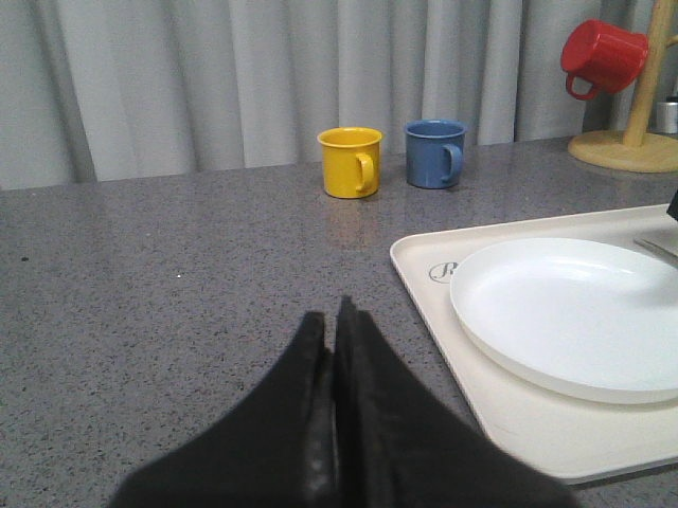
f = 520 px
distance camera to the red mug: 617 mm
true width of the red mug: 97 mm
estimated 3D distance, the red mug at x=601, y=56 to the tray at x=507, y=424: 495 mm
